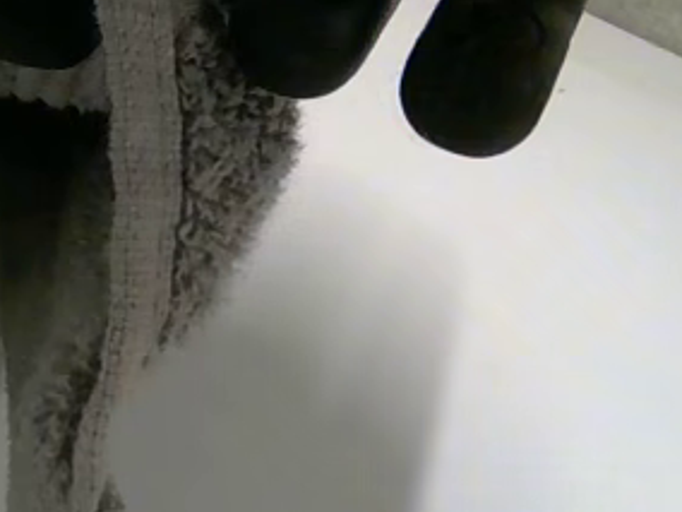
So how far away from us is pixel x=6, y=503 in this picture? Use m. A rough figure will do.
Around 0.12 m.
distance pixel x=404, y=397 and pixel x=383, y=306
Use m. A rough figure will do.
Just about 0.03 m.
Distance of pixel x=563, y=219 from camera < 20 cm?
nope
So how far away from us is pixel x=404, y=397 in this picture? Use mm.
Depth: 184 mm.
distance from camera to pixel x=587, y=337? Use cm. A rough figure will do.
It's about 24 cm away.
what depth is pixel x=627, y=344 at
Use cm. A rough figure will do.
About 24 cm from the camera.
